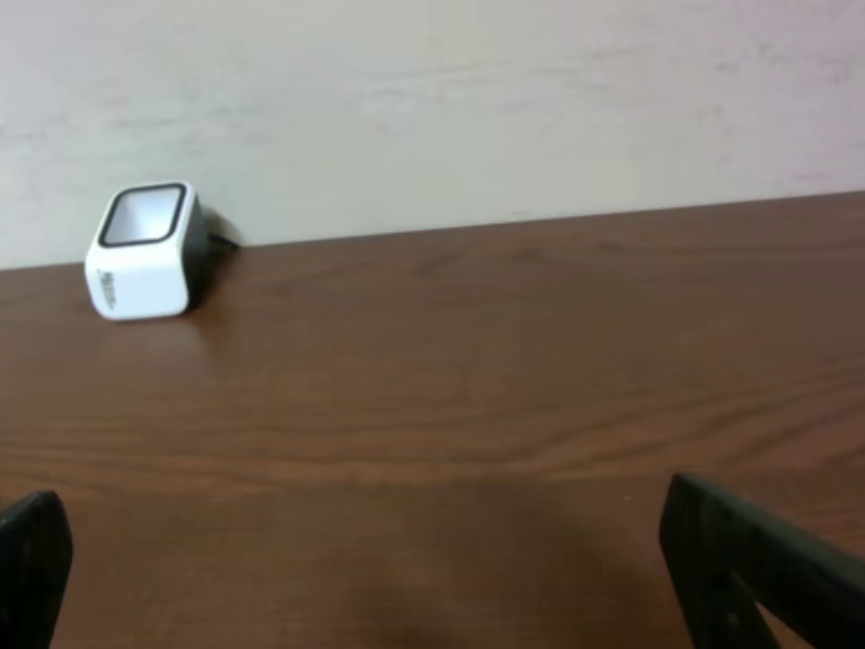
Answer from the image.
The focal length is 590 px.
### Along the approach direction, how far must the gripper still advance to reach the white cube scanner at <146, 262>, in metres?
That'd be 0.378 metres.

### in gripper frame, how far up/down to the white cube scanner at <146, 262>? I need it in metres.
It's 0.081 metres down in the gripper's frame.

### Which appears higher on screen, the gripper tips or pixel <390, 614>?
The gripper tips are higher in the image.

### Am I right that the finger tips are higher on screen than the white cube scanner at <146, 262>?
No.

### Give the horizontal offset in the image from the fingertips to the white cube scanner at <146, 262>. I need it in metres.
My estimate is 0.172 metres to the left.

